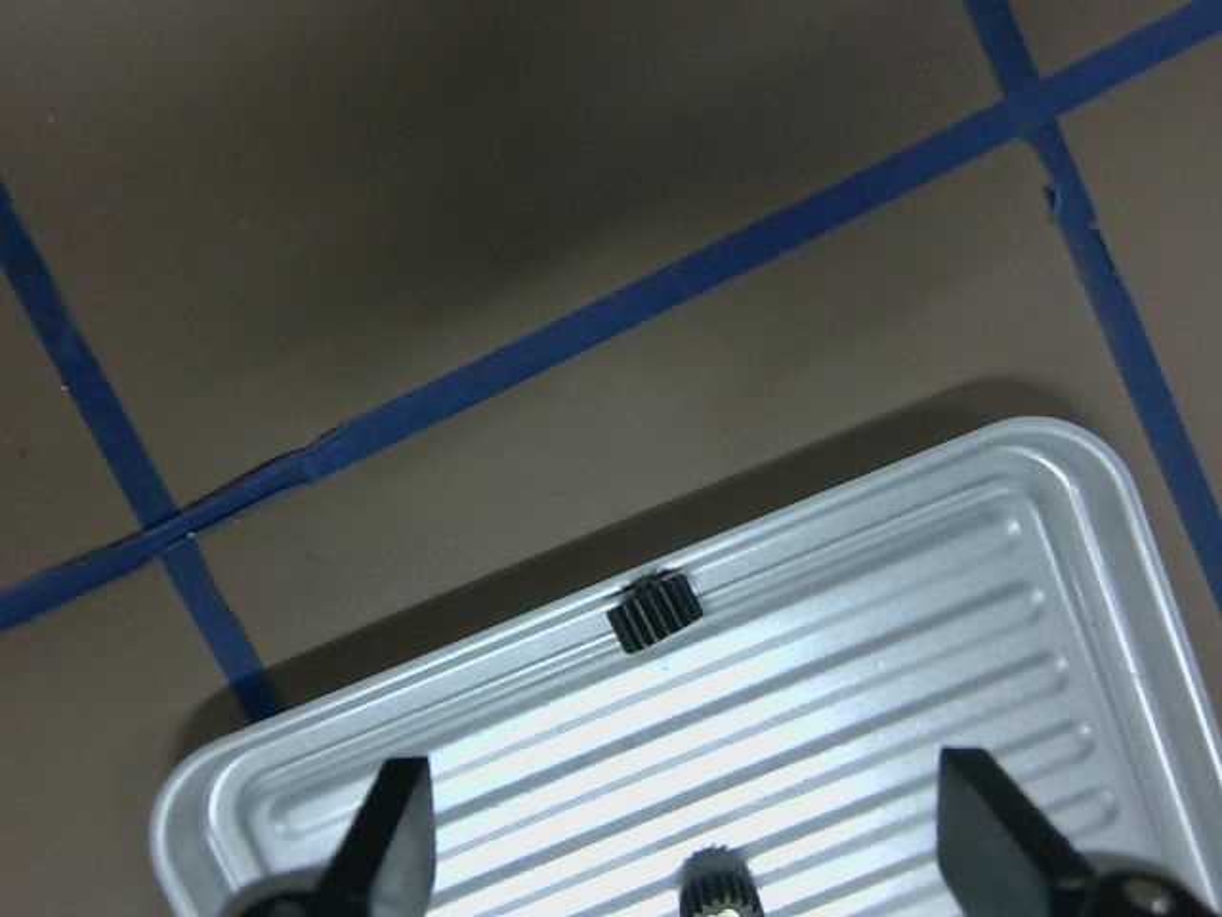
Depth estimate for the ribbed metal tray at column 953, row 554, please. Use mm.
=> About 223 millimeters from the camera.
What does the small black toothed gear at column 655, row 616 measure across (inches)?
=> Around 0.9 inches across.
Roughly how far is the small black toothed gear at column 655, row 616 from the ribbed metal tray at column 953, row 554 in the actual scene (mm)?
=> That's roughly 77 millimeters.
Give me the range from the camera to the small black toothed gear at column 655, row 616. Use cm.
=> Around 21.7 centimeters.
